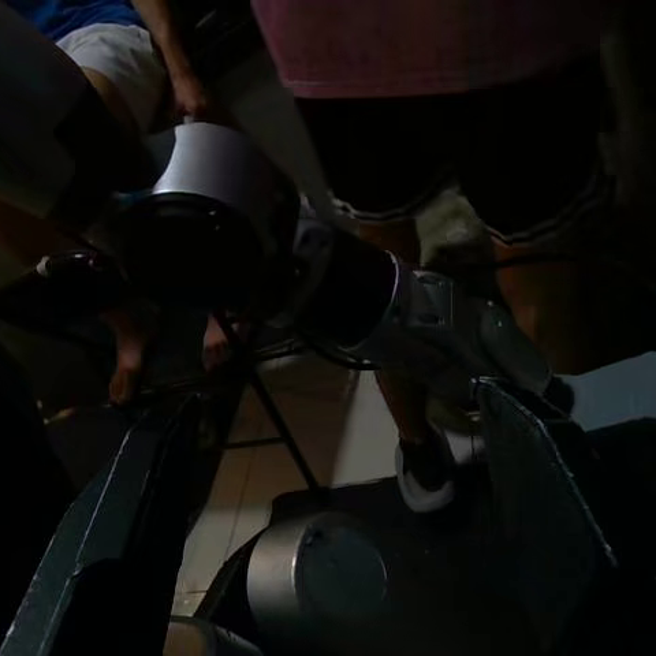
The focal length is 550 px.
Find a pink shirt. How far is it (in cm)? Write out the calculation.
Location: (335, 48)
Endpoints: (269, 49), (592, 49)
Size in the image = 592 − 269 = 323 px
Actual size ≈ 31.5 cm
Depth = focal length × actual size ÷ size in the image = 550 × 31.5 ÷ 323 = 53.6 cm
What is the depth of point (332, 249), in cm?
26.8
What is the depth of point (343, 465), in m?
1.199
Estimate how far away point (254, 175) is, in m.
0.238
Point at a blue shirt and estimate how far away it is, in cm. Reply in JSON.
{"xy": [67, 21], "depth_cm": 96.2}
